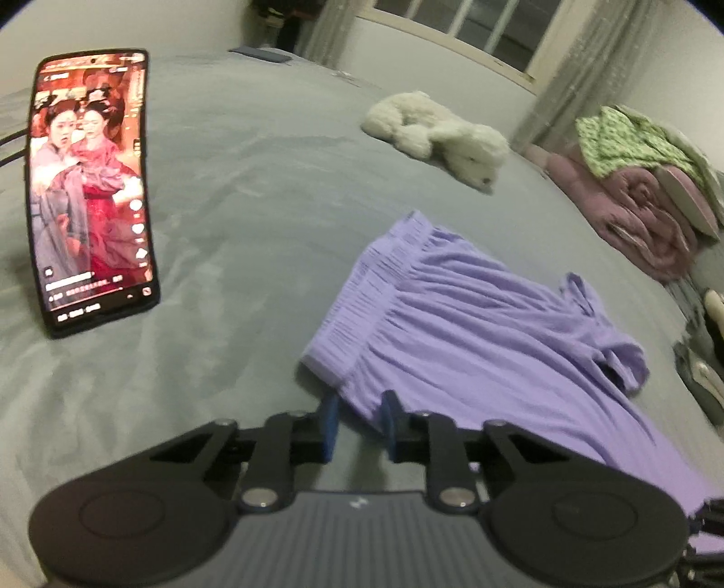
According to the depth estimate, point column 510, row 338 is 246 millimeters from the camera.
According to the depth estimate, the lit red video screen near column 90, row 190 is 128 millimeters from the camera.
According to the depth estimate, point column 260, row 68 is 835 millimeters from the camera.
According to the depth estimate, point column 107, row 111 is 121 millimeters from the camera.
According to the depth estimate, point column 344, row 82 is 1041 millimeters from the camera.
